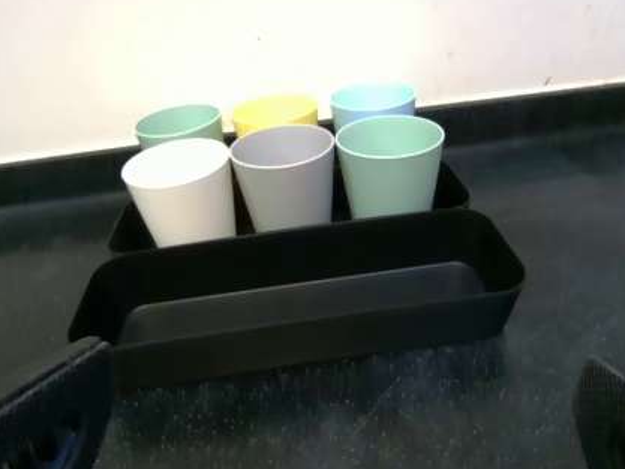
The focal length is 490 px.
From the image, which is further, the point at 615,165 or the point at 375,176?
the point at 615,165

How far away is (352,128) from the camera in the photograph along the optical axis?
358 millimetres

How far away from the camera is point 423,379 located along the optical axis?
0.27 metres

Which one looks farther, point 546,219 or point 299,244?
point 546,219

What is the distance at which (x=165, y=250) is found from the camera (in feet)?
1.03

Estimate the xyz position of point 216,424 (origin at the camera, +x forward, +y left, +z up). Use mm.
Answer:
(256, 50, -100)

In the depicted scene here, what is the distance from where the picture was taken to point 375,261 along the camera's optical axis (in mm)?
336

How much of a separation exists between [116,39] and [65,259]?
0.647ft

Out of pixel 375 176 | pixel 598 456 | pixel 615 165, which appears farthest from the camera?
pixel 615 165

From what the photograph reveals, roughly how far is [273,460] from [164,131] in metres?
0.28

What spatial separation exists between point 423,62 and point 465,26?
50 millimetres

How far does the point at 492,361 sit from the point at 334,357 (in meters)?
0.09

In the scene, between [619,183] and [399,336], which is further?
[619,183]

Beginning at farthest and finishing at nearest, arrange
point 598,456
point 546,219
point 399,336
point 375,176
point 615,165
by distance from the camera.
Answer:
point 615,165
point 546,219
point 375,176
point 399,336
point 598,456

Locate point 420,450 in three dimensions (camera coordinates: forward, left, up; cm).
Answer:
(23.3, -5.2, -10.4)

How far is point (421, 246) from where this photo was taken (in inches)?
13.08

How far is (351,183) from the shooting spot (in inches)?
13.19

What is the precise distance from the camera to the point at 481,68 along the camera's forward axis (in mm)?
475

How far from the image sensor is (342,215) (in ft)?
1.23

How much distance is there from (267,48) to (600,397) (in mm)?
420

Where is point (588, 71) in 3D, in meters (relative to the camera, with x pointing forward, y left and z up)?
(0.488, -0.283, 0.167)

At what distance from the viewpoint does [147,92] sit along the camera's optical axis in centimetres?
45.2

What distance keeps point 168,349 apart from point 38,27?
0.33m
